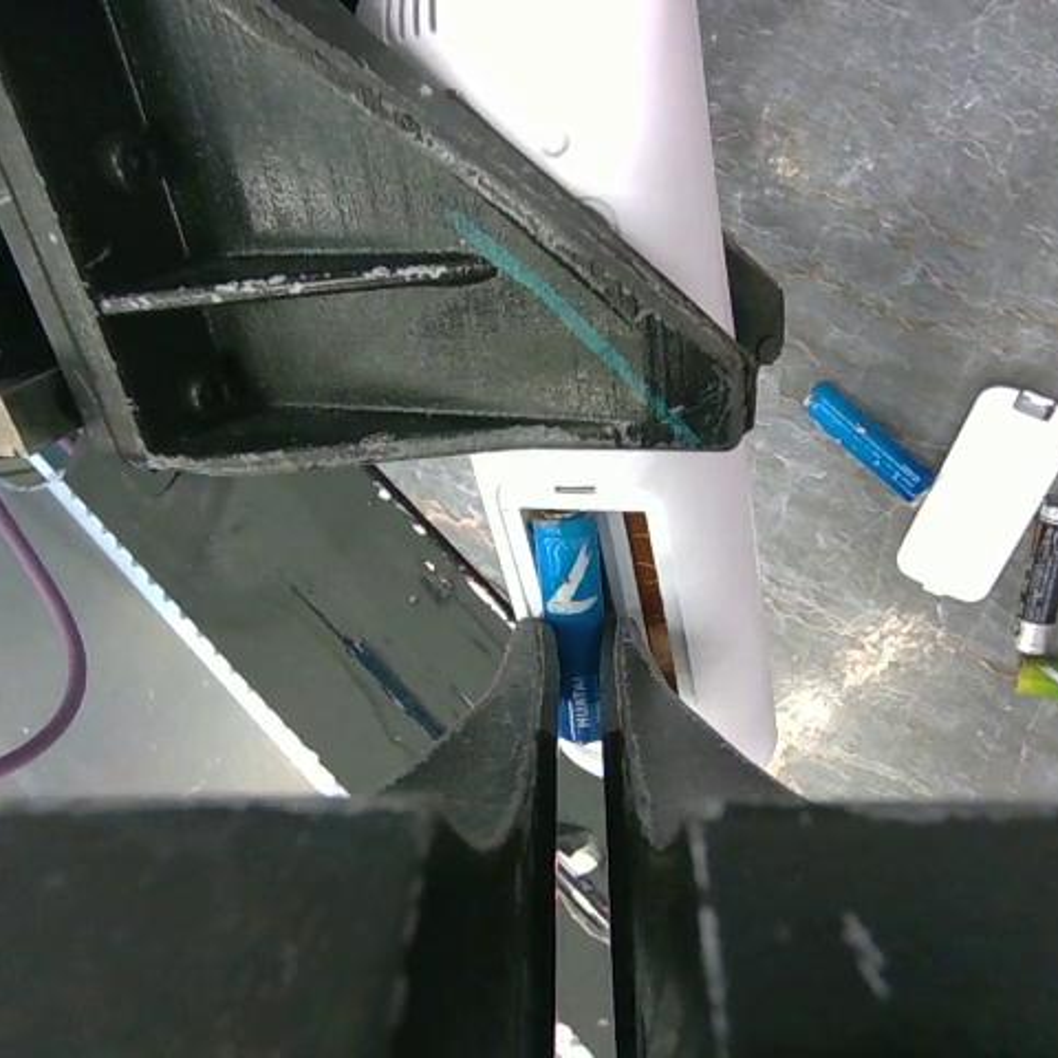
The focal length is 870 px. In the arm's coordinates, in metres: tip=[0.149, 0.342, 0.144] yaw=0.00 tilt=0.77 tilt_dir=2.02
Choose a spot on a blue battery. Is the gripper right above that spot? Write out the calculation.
Blue battery: at (829, 408)
Where the gripper would land: (580, 635)
Offset right in the image ≈ 0.025 m
Offset up in the image ≈ 0.032 m
Image right, in the arm's axes = (cos(yaw), sin(yaw)) = (cos(0.00), sin(0.00)) = (1.000, 0.000)
Image up, in the arm's axes = (-sin(yaw), cos(yaw)) = (0.000, 1.000)
Move = offset right × image right + offset up × image up = 0.025 × (1.000, 0.000) + 0.032 × (0.000, 1.000) = (0.025, 0.032) m
Goal = tip + move = (0.149, 0.342) + (0.025, 0.032) = (0.174, 0.374) m
Length of the move = √(0.025² + 0.032²) = 0.041 m
Lined up (within 0.02 m)? 0.041 ≥ 0.02, so no
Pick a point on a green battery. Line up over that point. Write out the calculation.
Green battery: at (1045, 677)
Where the gripper would land: (580, 635)
Offset right in the image ≈ 0.087 m
Offset up in the image ≈ -0.041 m
Image right, in the arm's axes = (cos(yaw), sin(yaw)) = (cos(0.00), sin(0.00)) = (1.000, 0.000)
Image up, in the arm's axes = (-sin(yaw), cos(yaw)) = (0.000, 1.000)
Move = offset right × image right + offset up × image up = 0.087 × (1.000, 0.000) + (-0.041) × (0.000, 1.000) = (0.087, -0.041) m
Goal = tip + move = (0.149, 0.342) + (0.087, -0.041) = (0.236, 0.301) m
Length of the move = √(0.087² + (-0.041)²) = 0.096 m
Already lined up (within 0.02 m)? 0.096 ≥ 0.02, so no
